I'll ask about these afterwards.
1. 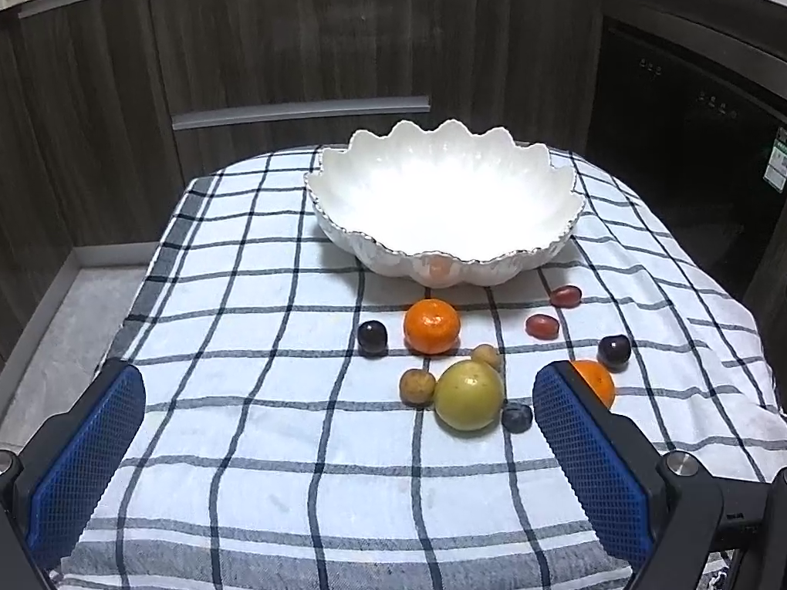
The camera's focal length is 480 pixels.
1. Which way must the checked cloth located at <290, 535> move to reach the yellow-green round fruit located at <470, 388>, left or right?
right
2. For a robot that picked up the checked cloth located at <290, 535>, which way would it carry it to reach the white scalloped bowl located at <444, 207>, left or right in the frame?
right
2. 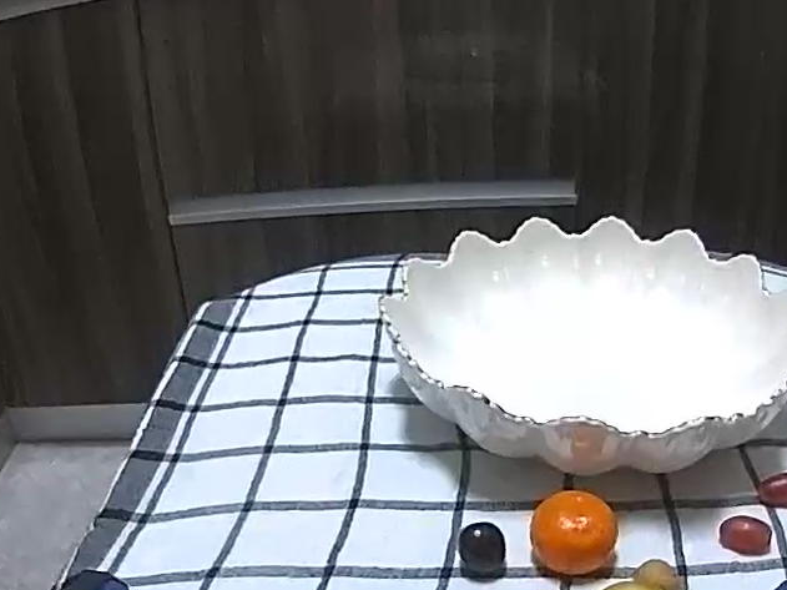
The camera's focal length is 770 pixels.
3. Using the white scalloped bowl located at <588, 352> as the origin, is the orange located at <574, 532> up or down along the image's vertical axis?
down
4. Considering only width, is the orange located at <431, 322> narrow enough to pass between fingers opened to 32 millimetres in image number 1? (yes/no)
No
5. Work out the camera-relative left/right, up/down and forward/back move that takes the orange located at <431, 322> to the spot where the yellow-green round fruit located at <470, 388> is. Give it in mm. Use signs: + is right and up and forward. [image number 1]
(+14, -31, -65)
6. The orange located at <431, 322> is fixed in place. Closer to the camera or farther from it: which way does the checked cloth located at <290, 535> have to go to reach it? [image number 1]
farther
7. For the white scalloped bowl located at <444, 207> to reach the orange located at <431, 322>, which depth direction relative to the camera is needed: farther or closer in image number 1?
closer
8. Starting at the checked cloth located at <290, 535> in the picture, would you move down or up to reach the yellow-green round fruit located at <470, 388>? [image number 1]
up
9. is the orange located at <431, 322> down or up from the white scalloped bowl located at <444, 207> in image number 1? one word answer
down
